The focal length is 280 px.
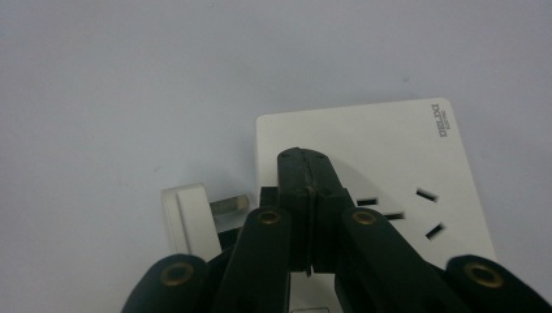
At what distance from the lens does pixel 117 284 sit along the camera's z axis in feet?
0.43

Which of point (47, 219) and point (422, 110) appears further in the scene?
point (47, 219)

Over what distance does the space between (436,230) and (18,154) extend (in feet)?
0.70

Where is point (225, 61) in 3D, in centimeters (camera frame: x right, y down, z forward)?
(-2.9, -5.6, 16.8)

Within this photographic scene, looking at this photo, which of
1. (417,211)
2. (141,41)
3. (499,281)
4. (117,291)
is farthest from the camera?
(141,41)

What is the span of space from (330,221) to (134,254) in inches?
4.26

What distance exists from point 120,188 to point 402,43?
0.17m

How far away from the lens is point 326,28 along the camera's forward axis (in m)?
0.17

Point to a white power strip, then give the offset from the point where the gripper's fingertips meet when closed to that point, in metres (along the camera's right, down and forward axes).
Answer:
(391, 142), offset (0.039, -0.012, 0.005)

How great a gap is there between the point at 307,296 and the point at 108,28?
19.9cm

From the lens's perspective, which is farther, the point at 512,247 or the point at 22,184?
the point at 22,184

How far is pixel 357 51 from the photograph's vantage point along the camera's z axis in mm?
162

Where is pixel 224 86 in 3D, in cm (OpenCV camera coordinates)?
(-2.9, -4.0, 16.2)

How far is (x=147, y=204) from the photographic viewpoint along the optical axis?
0.471 feet

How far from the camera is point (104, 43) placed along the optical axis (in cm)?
18.0

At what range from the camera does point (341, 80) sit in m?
0.16

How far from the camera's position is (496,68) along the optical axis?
0.15m

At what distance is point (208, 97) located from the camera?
6.33 inches
